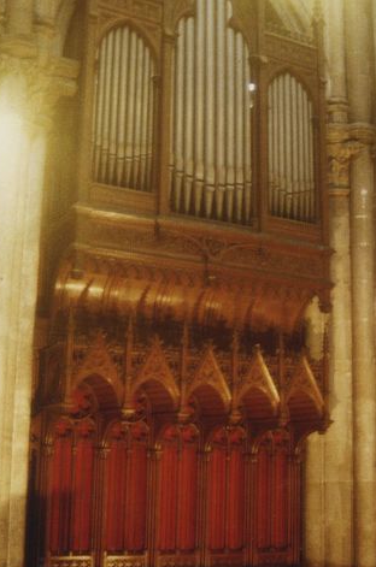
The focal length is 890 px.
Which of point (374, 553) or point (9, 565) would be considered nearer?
point (9, 565)

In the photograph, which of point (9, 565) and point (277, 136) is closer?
point (9, 565)

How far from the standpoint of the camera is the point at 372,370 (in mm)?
11438

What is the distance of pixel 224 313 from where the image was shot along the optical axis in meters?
10.8

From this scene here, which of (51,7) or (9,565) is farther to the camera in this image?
(51,7)

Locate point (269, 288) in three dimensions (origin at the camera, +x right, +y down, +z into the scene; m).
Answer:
(0.97, 0.06, 10.65)

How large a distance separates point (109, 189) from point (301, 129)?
9.99 ft

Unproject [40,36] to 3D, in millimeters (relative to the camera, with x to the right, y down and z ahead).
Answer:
(-1654, -2767, 10158)

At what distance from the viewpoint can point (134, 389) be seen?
31.8 ft

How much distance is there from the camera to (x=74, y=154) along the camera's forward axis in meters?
9.93

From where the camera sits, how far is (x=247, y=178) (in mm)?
10808

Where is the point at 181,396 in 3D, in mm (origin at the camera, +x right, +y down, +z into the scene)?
(-74, 1268, 9924)

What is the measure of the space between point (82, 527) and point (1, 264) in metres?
3.20

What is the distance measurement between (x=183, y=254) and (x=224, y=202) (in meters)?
0.99

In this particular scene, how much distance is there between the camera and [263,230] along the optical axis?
1056cm

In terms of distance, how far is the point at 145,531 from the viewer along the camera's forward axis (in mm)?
10512

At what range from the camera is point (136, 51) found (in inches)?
419

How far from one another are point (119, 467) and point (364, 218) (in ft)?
15.2

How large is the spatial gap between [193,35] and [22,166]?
2.87 metres

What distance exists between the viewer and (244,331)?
36.2 feet

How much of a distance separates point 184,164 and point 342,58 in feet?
11.9
